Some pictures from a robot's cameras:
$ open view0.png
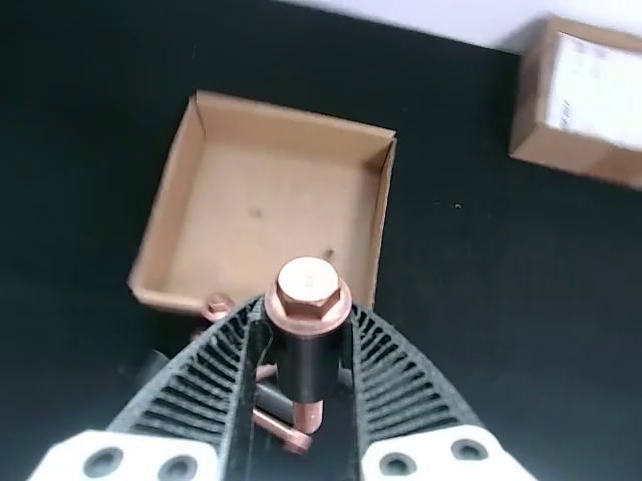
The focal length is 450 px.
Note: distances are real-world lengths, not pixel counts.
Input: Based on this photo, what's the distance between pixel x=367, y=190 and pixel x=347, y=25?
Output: about 18.0 centimetres
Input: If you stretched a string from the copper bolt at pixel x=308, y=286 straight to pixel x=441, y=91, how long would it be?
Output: about 35.3 centimetres
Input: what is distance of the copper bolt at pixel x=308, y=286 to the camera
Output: about 11.4 centimetres
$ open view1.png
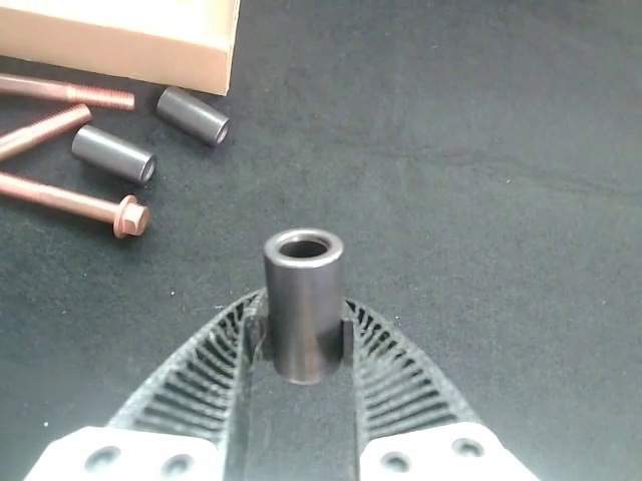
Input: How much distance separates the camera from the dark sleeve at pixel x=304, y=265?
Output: about 10.9 centimetres
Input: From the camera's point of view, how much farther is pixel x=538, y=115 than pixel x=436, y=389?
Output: about 23.0 centimetres
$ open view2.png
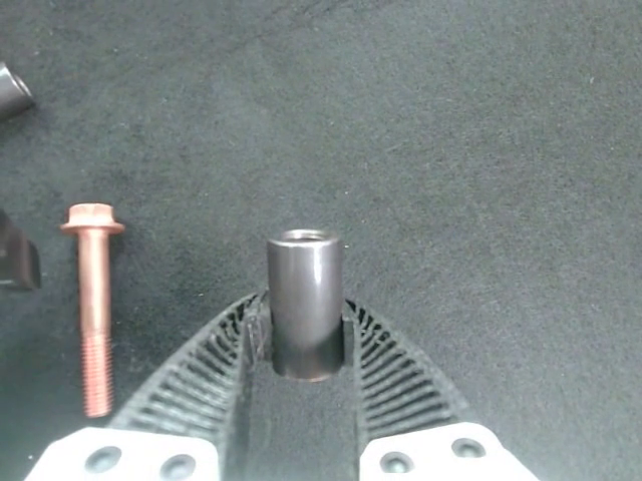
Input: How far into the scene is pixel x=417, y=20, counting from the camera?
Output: about 21.3 centimetres
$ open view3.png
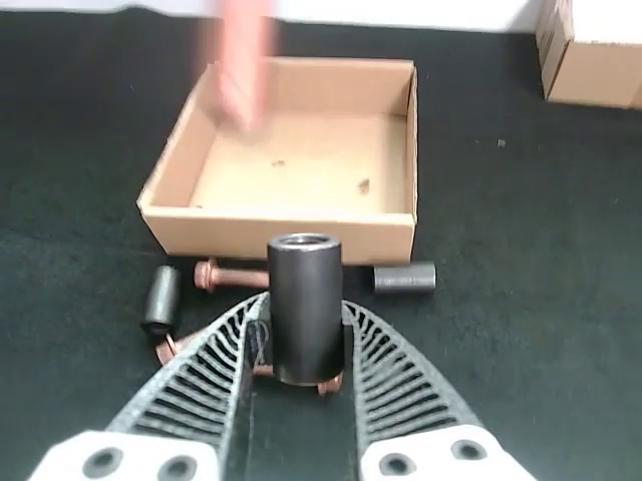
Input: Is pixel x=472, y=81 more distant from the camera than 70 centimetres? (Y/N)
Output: N
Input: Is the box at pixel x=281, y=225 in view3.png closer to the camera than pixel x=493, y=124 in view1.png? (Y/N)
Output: Y
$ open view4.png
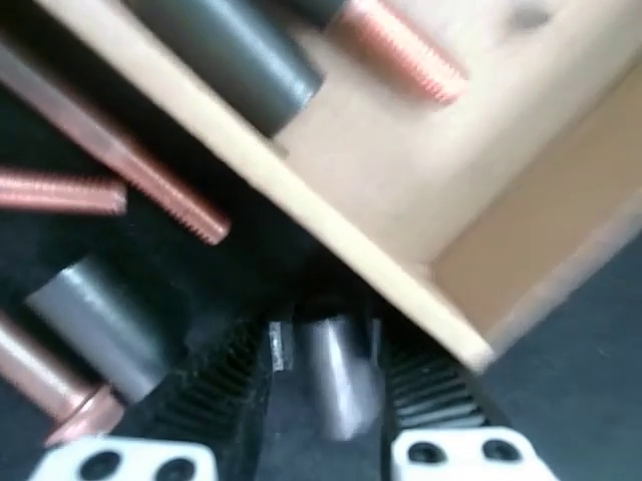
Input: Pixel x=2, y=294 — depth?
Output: about 11.3 centimetres
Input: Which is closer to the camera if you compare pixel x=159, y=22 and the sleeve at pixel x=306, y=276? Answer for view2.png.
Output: the sleeve at pixel x=306, y=276
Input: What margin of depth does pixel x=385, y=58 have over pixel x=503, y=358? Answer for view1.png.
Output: about 4.3 centimetres
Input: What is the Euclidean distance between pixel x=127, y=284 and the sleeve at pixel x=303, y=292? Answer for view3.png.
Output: about 19.7 centimetres
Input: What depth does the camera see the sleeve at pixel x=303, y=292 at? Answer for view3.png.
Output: about 11.5 centimetres
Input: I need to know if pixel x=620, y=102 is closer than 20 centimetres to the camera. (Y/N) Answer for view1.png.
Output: N
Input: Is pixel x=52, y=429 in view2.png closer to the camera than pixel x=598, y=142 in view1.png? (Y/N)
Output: Y
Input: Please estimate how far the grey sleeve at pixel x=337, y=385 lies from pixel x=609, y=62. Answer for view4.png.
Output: about 10.9 centimetres
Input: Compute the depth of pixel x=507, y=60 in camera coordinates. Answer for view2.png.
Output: about 21.1 centimetres
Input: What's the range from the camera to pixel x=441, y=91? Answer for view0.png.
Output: about 41.6 centimetres
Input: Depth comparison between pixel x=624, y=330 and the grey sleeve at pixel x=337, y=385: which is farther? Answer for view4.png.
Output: pixel x=624, y=330
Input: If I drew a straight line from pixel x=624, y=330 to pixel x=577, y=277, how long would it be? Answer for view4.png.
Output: about 2.8 centimetres
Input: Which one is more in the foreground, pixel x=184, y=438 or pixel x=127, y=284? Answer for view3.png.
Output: pixel x=184, y=438
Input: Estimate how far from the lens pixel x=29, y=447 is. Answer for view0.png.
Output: about 29.8 centimetres
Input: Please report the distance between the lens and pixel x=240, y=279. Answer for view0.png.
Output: about 34.4 centimetres
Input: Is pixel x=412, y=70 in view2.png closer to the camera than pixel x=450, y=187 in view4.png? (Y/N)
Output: N
